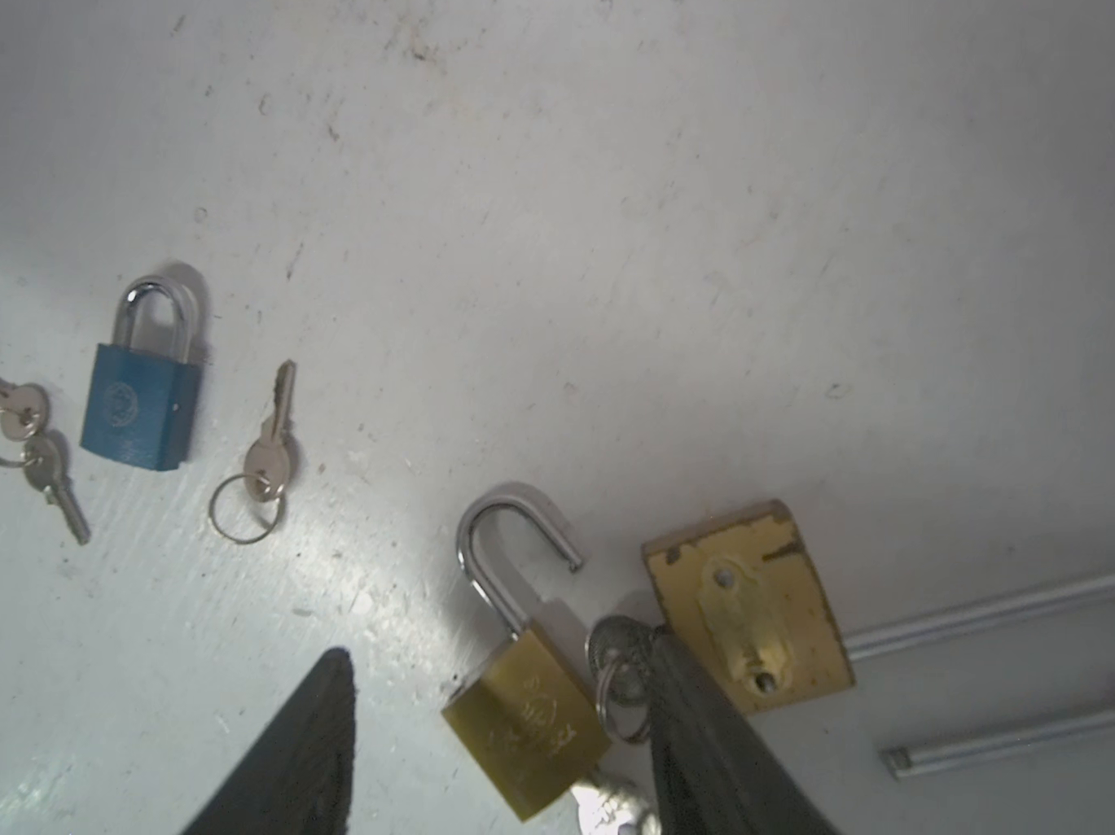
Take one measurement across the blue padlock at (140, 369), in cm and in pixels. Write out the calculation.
True span ≈ 2.5 cm
Opposite edges: (95, 362), (200, 380)
Span in pixels = √((200 − 95)² + (380 − 362)²) = 107 px
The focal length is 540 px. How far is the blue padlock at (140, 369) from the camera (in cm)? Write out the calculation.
Distance from the camera = focal length × true span ÷ span in pixels = 540 × 2.5 ÷ 107 = 12.6 cm
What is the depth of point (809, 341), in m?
0.101
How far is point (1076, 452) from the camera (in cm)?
9.0
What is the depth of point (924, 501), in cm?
9.6
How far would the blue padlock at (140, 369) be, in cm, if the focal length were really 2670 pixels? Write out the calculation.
Distance from the camera = focal length × true span ÷ span in pixels = 2670 × 2.5 ÷ 107 = 62.4 cm
